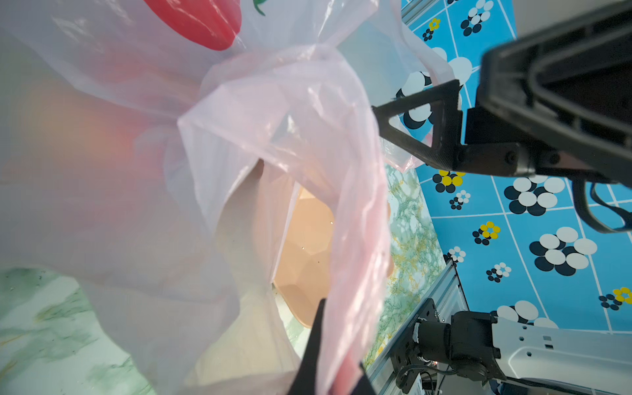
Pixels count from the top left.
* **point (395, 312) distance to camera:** 44 cm
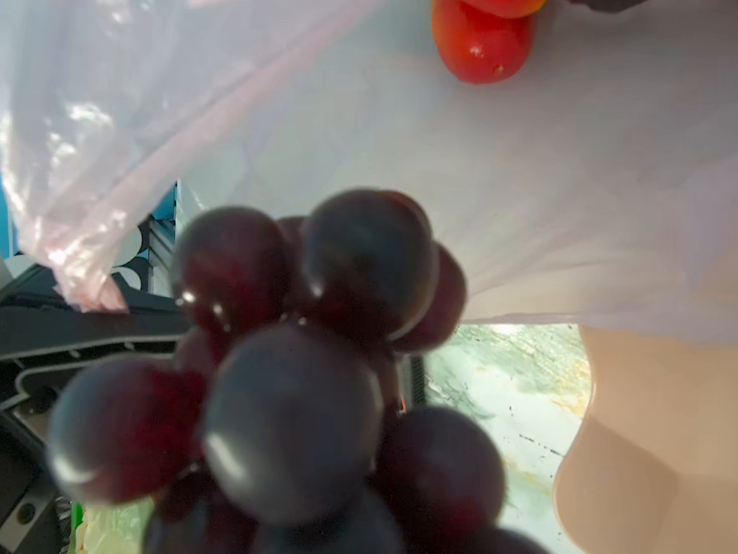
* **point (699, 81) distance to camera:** 20 cm
